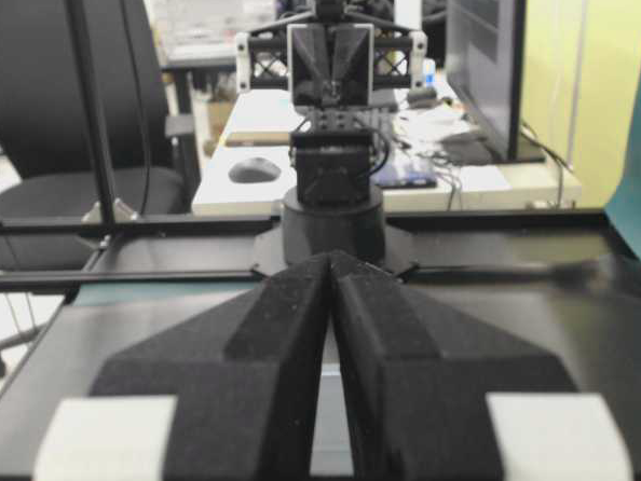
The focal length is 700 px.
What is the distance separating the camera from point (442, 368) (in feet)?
0.273

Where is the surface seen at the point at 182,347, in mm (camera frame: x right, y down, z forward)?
(-18, 14, 91)

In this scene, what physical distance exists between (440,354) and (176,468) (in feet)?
0.113

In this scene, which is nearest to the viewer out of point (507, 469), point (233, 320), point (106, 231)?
point (507, 469)

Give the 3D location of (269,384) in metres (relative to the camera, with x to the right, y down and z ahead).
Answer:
(-0.006, 0.017, 0.081)

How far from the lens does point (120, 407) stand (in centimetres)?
7.9

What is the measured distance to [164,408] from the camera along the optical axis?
0.260 ft

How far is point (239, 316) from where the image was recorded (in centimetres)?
10.5

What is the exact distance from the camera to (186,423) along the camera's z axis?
79 mm

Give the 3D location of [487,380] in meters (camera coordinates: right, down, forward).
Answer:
(0.019, 0.016, 0.081)

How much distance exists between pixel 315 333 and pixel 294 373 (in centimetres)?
2.8

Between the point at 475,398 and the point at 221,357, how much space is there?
3.1cm

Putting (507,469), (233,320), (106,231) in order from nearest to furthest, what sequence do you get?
(507,469) → (233,320) → (106,231)

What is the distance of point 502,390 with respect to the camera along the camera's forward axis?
0.260 feet

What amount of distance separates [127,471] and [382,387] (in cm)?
3.0

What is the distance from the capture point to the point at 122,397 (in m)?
0.080

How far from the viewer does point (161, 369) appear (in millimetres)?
84

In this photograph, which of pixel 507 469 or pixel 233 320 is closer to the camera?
pixel 507 469

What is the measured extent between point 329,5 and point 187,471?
1.957 feet

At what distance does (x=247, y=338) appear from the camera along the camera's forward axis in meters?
0.095

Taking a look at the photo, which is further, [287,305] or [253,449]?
[287,305]

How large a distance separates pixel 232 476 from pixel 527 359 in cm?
3.7
